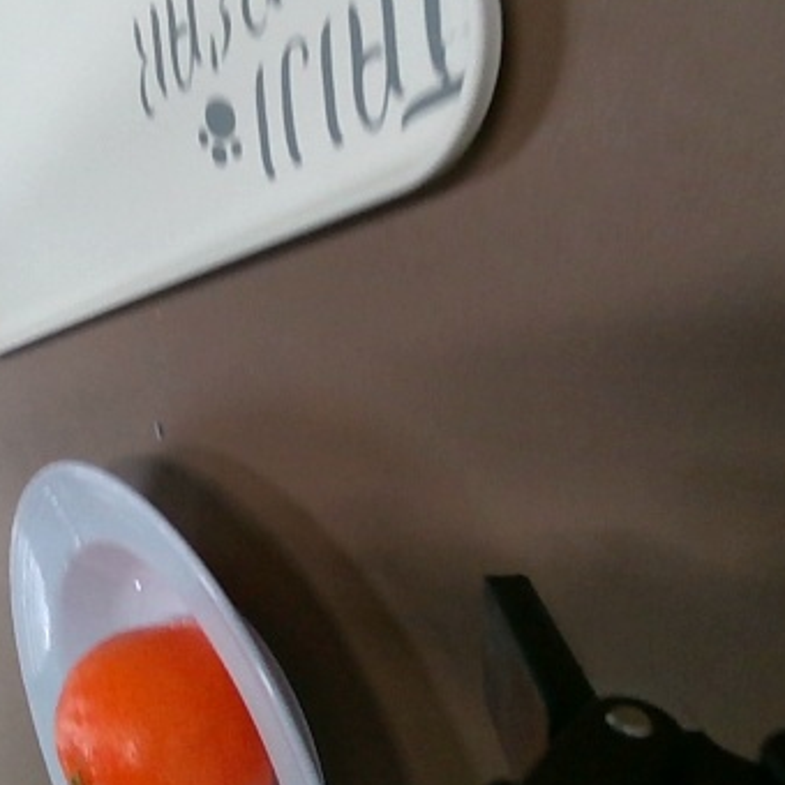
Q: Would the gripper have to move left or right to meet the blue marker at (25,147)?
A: Not in the image.
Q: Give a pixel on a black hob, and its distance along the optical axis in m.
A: Black hob not found.
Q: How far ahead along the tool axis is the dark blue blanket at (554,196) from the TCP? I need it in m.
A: Not visible.
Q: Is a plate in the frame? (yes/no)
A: Yes.
